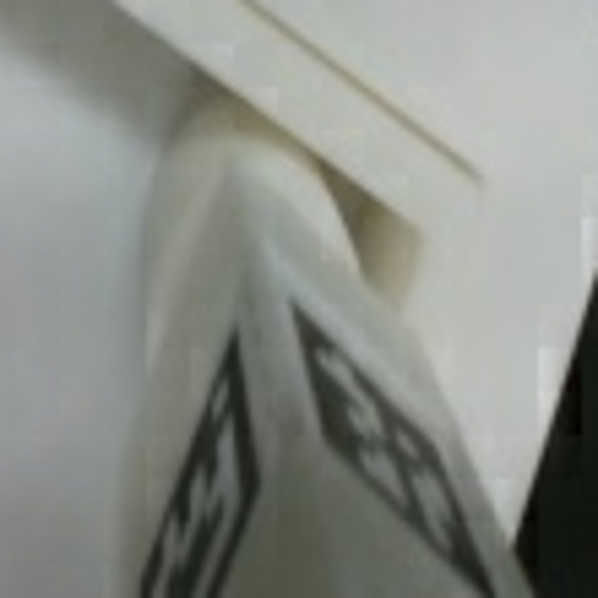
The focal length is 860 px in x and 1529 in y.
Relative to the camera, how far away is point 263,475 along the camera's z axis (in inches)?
3.00

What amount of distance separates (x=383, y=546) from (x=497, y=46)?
0.229 feet

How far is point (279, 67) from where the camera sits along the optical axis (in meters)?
0.124

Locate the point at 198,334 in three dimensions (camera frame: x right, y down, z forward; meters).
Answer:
(-0.011, 0.002, 0.096)

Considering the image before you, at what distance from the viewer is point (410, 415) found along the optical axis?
9.9 cm

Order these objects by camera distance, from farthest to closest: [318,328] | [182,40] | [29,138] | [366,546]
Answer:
[29,138] → [182,40] → [318,328] → [366,546]

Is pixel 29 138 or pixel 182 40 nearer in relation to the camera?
pixel 182 40

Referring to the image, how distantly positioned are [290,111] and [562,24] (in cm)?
4.1

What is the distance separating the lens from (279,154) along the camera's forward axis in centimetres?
13.2

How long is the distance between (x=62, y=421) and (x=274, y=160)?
5.4cm

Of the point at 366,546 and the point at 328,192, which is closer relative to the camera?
the point at 366,546

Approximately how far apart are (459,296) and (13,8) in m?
0.078

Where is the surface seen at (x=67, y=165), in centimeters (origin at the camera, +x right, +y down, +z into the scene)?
(-4.1, -1.3, 14.8)

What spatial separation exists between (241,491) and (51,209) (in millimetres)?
82

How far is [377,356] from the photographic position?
104 millimetres

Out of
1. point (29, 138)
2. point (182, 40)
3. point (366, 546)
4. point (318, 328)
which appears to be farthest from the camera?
point (29, 138)

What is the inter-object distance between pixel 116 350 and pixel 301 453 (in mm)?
91

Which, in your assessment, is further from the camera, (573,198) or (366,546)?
(573,198)

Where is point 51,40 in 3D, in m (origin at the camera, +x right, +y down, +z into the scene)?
(-0.042, -0.025, 0.144)

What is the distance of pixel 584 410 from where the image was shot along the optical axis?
0.178 meters

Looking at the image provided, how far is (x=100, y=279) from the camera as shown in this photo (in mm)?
153

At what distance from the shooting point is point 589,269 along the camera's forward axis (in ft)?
0.456

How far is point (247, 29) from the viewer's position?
0.122 meters
